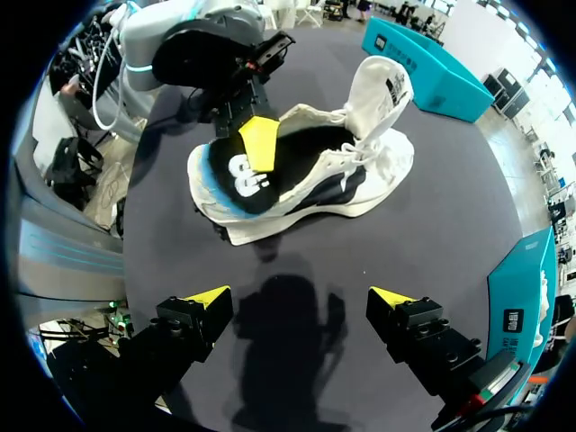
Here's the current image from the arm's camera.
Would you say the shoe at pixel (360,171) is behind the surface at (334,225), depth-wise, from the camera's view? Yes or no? no
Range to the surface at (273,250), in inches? The depth of the surface at (273,250) is 9in.
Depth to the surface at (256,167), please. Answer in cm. The depth of the surface at (256,167) is 12cm.
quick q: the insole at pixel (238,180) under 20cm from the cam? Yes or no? yes
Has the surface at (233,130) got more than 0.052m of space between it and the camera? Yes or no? yes
